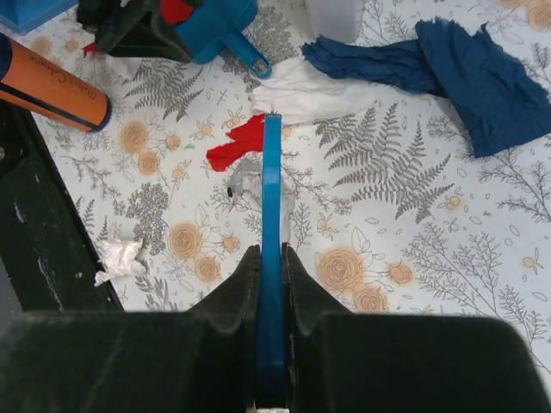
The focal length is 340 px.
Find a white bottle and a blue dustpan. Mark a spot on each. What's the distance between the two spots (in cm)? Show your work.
White bottle: at (336, 19), depth ~ 31.5 cm
Blue dustpan: at (215, 26), depth ~ 36.8 cm
Difference in the image plane ~ 12.5 cm
Depth difference = 36.8 - 31.5 = 5.3 cm
Total distance = sqrt(difference in the image plane**2 + depth difference**2) = sqrt(12.5**2 + 5.3**2) = 13.6 cm
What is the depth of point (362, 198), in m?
0.33
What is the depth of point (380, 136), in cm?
33.3
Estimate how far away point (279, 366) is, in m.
0.10
